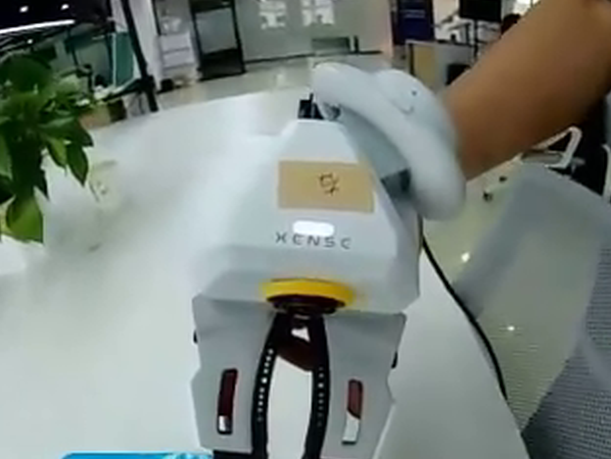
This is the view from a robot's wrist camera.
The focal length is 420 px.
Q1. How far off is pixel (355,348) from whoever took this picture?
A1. I'd say 6.2 inches.

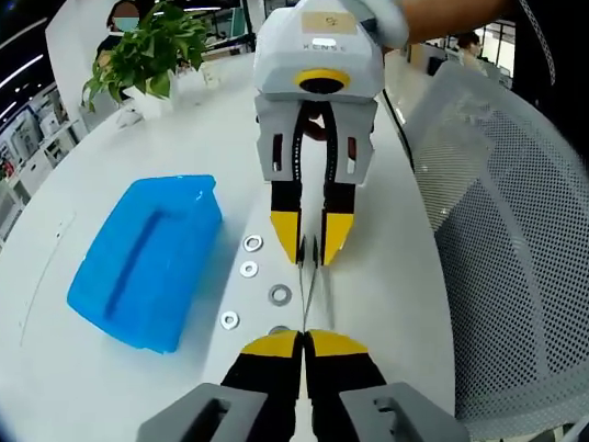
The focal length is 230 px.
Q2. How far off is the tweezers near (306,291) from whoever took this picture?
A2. I'd say 7.2 inches.

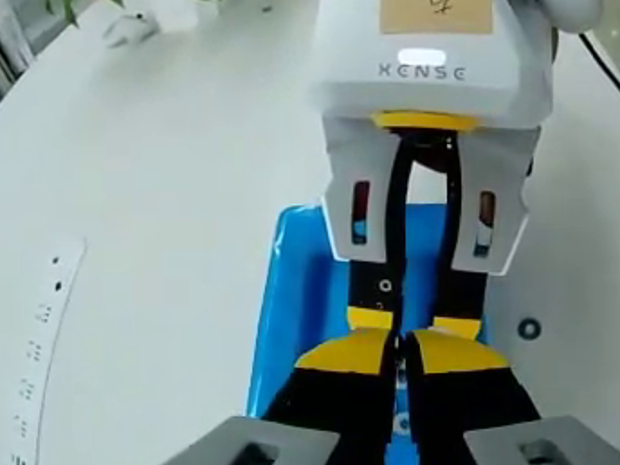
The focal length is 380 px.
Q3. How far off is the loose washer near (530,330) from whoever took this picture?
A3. I'd say 8.4 inches.

